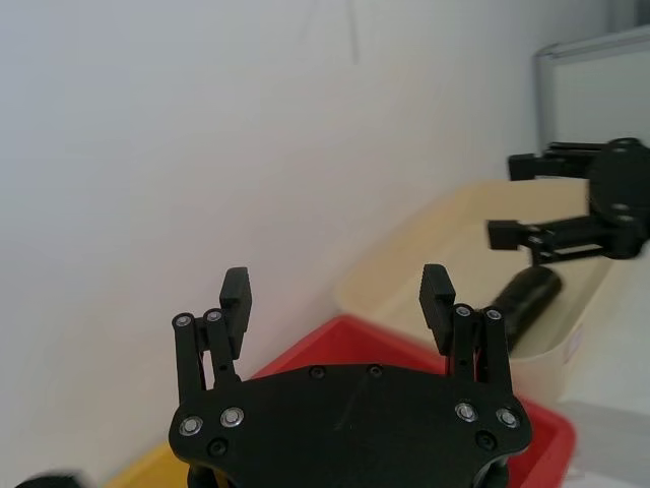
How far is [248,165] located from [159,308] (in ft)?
0.575

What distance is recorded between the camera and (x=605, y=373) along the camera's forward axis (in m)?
0.399

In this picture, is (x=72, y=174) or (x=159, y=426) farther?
(x=159, y=426)

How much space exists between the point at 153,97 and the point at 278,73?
0.459ft

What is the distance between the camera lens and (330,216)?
1.751 feet

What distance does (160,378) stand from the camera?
406 mm

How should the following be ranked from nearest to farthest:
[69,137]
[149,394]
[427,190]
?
[69,137]
[149,394]
[427,190]

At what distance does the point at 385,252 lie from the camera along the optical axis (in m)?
0.581

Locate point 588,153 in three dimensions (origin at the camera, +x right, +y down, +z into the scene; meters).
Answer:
(0.158, -0.055, 0.236)

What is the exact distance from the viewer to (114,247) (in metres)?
0.360

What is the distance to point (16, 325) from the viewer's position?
12.62 inches

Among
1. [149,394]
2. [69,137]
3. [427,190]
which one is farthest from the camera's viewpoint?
[427,190]

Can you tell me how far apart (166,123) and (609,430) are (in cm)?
48.1

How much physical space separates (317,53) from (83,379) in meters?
0.412

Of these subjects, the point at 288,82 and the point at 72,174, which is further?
the point at 288,82

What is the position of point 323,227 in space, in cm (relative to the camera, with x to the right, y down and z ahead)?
(-0.1, -2.4, 52.8)

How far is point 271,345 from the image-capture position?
0.494 metres

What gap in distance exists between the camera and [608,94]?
2.308 feet

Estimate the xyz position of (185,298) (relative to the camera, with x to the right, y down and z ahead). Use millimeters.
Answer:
(-143, 55, 412)

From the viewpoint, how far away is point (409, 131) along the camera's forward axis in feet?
1.915

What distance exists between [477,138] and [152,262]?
0.582m

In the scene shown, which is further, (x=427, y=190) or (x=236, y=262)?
(x=427, y=190)

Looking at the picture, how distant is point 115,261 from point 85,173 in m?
0.081
